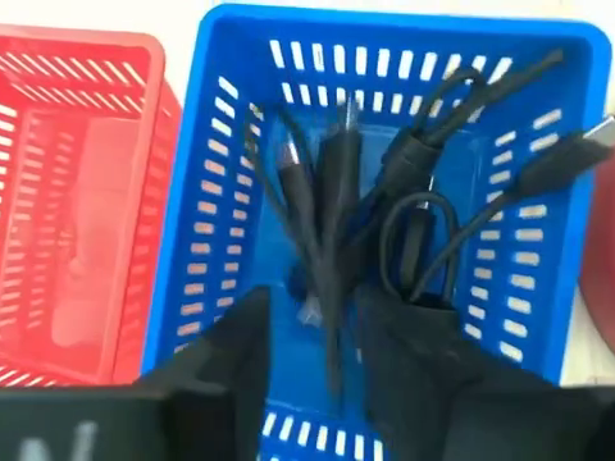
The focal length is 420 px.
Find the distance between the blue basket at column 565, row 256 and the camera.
Somewhere near 11.1 cm.
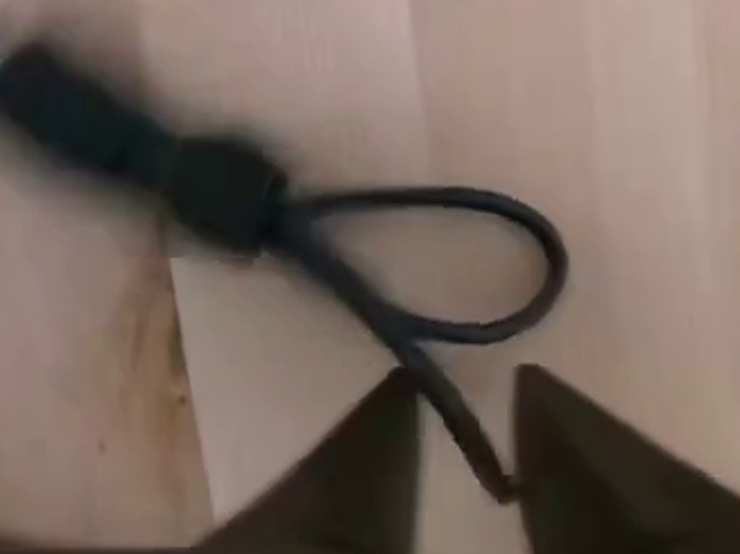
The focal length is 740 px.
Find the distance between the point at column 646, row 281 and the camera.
Somewhere near 12.4 cm.
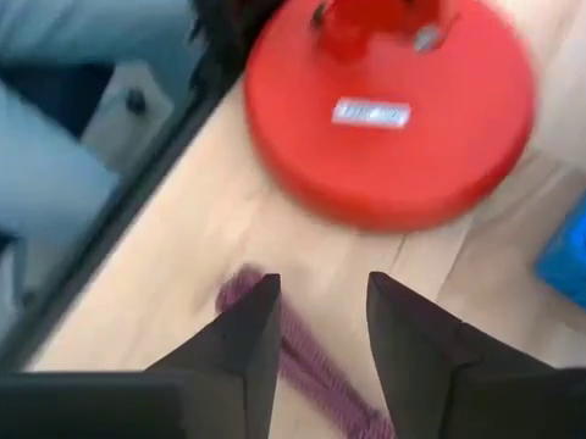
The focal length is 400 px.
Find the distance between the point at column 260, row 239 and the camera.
Somewhere near 19.6 cm.
